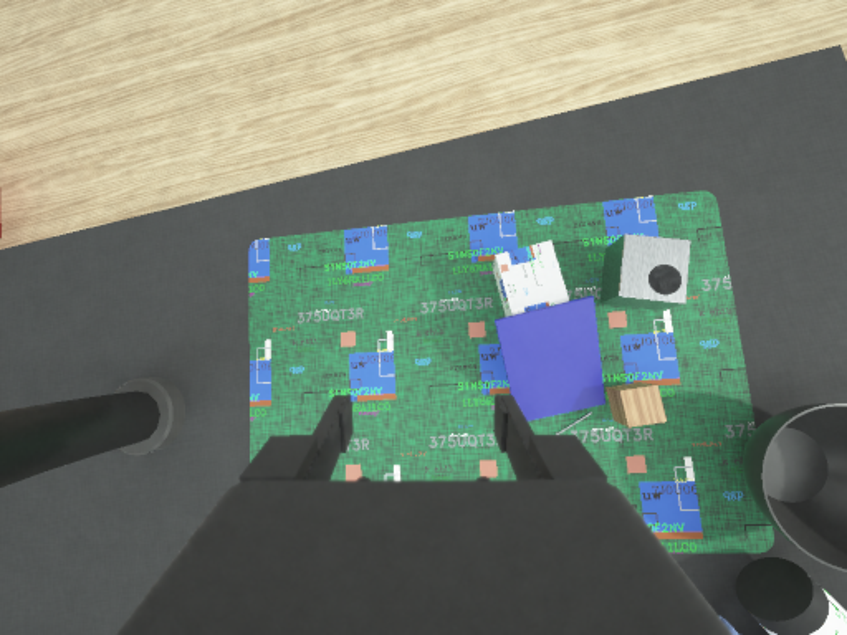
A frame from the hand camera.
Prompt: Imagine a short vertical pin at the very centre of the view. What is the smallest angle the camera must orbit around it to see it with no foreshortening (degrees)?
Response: 81

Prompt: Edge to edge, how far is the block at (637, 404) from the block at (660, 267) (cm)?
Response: 7.8

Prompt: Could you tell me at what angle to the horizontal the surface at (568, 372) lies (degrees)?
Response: 27

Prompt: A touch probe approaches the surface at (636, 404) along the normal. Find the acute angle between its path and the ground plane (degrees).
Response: 90

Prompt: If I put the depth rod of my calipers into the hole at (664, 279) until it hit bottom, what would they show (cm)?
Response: 3.7

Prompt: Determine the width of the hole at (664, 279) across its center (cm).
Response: 3.0

